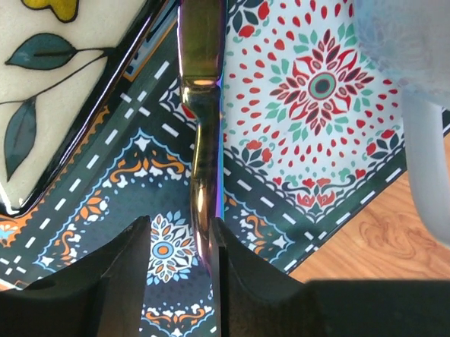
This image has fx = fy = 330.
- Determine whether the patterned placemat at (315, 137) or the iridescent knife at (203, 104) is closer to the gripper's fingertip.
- That's the iridescent knife.
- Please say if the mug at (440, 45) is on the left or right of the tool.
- Right, I think.
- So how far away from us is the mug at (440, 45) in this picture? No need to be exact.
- Roughly 9cm.
